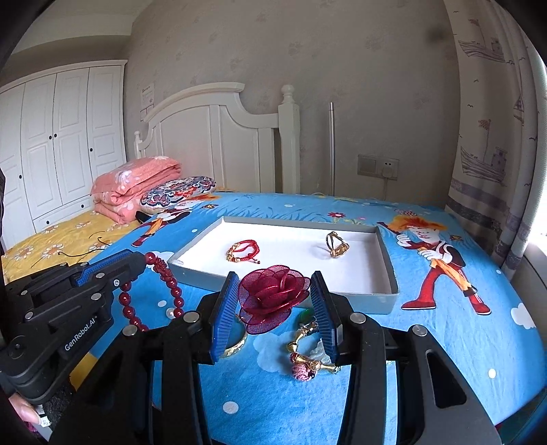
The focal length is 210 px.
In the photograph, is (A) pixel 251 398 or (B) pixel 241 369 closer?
(A) pixel 251 398

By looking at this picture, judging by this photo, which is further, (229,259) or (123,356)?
(229,259)

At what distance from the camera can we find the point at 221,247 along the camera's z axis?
0.353 meters

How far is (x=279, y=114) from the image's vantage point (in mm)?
822

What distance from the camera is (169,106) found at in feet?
3.733

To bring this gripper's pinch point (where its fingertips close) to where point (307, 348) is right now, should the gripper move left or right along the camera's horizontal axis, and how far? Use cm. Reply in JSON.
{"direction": "right", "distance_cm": 3.0}

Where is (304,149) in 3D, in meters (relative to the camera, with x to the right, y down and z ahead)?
(0.132, -0.350, 0.905)

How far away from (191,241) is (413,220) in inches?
18.83

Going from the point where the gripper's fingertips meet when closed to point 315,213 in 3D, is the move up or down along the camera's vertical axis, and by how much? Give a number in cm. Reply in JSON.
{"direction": "up", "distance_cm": 6.7}

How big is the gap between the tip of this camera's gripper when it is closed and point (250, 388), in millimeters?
102

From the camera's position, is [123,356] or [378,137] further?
[378,137]

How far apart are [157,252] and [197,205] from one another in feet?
0.778

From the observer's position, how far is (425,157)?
0.656 metres

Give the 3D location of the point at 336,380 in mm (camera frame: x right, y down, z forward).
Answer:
(53, 131, 139)

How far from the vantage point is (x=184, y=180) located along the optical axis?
0.976m

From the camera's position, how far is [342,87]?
713mm

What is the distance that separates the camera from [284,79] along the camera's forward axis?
0.813 meters

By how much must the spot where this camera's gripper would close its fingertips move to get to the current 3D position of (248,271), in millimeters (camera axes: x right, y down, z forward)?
(-39, 26, 162)

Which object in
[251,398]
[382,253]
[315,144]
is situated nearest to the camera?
[251,398]

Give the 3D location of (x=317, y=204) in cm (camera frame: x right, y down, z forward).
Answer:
(10.9, -5.8, 53.7)

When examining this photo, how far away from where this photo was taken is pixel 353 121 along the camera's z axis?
75.5 centimetres

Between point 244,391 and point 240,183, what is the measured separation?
1.040 meters

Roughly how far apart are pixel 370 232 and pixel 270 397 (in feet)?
0.965

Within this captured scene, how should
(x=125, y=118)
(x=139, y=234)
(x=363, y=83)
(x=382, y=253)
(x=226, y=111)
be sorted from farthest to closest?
(x=125, y=118) > (x=226, y=111) > (x=363, y=83) > (x=139, y=234) > (x=382, y=253)

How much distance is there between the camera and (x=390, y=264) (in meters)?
0.235

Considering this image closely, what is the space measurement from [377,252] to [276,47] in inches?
40.70

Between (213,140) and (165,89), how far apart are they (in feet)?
2.516
